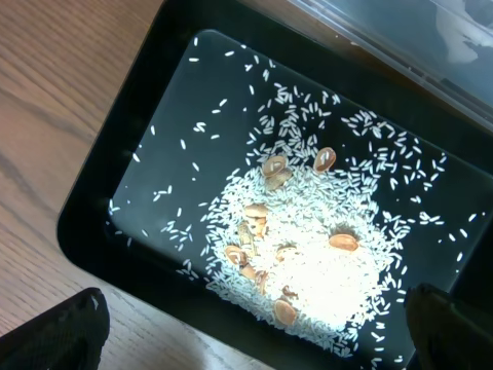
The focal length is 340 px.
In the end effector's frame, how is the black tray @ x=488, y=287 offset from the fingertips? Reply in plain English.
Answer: You'd move 6.1 in right, 3.3 in down and 3.8 in forward.
